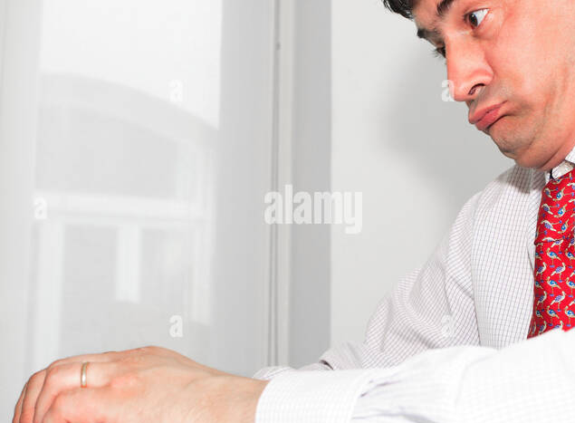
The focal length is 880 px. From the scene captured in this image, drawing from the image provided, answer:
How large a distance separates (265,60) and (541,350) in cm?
188

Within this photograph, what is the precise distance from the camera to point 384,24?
207cm

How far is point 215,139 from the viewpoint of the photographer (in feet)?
7.50

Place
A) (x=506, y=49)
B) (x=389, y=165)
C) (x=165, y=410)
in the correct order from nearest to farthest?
(x=165, y=410) → (x=506, y=49) → (x=389, y=165)

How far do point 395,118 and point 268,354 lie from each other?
0.68 meters

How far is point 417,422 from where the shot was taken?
558mm

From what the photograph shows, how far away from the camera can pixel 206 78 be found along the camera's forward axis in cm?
231

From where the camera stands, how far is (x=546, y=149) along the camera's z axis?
3.47 feet

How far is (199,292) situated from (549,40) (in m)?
1.37

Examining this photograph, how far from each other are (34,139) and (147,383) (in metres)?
1.58

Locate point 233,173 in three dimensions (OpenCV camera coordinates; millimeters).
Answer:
(-139, -97, 2283)

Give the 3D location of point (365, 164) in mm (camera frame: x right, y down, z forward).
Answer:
(178, -107, 2009)

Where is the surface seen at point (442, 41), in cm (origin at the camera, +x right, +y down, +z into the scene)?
(19, -21, 109)

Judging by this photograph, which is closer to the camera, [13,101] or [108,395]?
[108,395]

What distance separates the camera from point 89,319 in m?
2.12

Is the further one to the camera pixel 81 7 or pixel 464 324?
pixel 81 7

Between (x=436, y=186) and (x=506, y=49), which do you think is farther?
(x=436, y=186)

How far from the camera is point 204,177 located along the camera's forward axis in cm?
226

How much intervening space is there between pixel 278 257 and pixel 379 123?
47cm

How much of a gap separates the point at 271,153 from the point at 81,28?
22.3 inches

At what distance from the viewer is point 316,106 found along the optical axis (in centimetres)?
214

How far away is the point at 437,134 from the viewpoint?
80.9 inches

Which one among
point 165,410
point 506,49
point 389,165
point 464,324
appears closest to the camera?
point 165,410
